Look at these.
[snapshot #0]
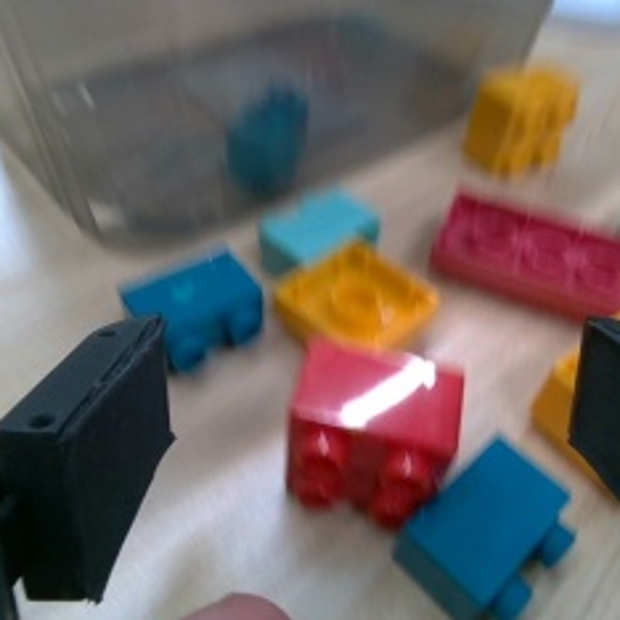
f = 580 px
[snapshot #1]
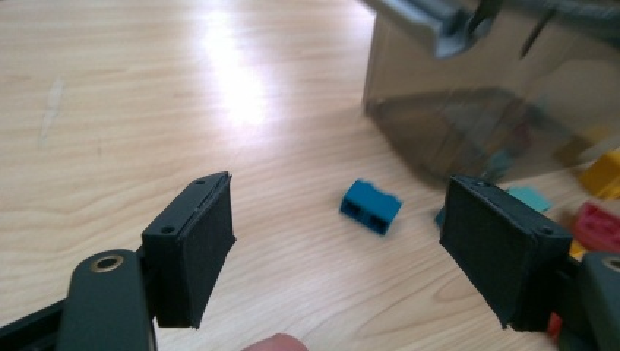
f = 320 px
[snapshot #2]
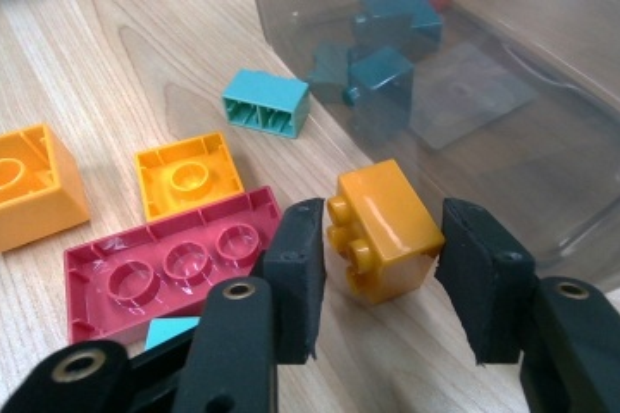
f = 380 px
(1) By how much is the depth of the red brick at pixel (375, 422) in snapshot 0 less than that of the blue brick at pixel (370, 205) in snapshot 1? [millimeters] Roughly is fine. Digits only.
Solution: 80
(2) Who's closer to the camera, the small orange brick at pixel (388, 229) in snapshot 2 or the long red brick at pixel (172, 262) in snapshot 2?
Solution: small orange brick
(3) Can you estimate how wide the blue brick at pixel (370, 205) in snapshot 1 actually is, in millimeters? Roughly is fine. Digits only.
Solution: 31
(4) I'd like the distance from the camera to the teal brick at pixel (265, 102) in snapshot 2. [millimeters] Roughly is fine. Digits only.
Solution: 150
